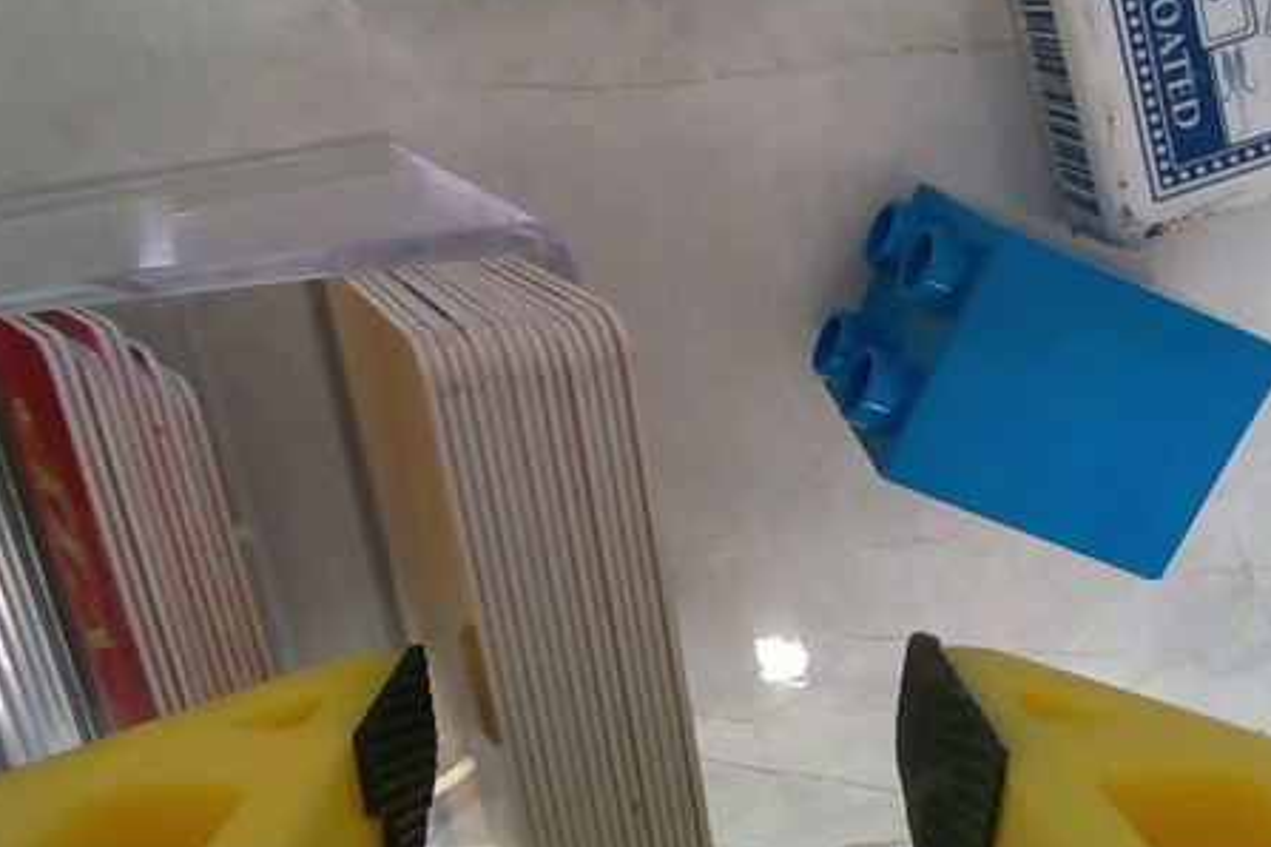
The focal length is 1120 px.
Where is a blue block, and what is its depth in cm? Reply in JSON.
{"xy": [1013, 382], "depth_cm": 12.5}
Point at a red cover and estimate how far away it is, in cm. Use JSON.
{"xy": [32, 424], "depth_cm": 9.5}
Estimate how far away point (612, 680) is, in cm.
7.7
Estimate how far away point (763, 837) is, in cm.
17.8
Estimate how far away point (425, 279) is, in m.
0.082
